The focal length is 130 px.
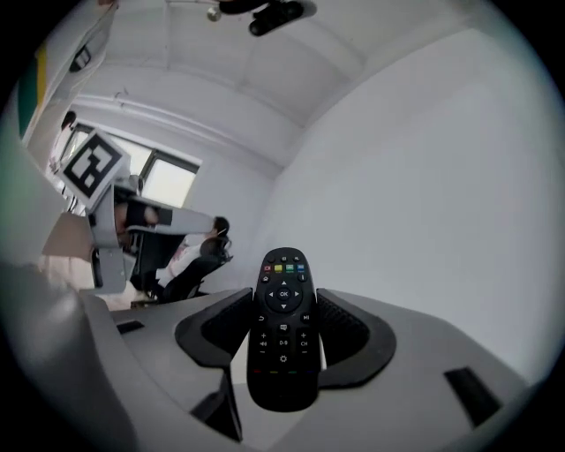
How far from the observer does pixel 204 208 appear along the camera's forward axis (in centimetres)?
157.0

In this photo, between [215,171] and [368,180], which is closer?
[368,180]

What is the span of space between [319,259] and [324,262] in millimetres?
37

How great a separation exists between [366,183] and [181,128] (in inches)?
82.72

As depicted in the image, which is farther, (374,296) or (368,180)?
(368,180)

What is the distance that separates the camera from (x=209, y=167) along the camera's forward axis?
1.581m

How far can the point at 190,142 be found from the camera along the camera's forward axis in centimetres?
145.0

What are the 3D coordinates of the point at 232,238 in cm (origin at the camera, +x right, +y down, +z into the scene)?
(-70.8, 20.2, 171.9)

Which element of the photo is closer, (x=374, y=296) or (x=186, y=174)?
(x=374, y=296)

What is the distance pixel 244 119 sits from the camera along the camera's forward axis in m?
1.648

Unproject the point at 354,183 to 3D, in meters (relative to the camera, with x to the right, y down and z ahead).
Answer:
(0.323, -0.190, 0.567)

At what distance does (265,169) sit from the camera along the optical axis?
1.827 meters

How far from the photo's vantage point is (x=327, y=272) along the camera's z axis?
1.739 feet

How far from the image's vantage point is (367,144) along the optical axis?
21.68 inches

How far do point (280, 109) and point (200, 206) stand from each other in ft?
6.711

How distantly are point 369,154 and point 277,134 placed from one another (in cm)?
182.9

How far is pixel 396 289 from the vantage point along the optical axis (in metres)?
0.283
